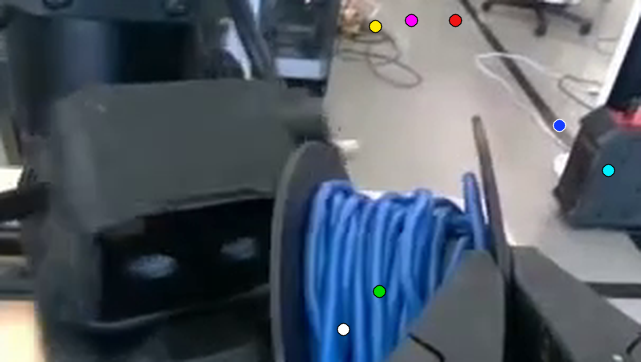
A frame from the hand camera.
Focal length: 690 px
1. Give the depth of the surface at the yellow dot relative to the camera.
That's 11.7 ft.
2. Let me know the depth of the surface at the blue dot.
9.4 ft.
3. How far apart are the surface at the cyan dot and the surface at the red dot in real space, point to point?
Somewhere around 6.5 ft.
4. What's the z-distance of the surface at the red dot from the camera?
About 12.6 ft.
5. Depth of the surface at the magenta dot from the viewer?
Close to 12.3 ft.
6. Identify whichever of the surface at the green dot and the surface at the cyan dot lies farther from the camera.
The surface at the cyan dot is farther.
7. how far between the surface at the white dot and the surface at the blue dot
About 9.7 ft apart.
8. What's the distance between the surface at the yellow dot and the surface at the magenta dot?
1.0 ft
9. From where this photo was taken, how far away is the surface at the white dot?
Looks like 0.4 ft.
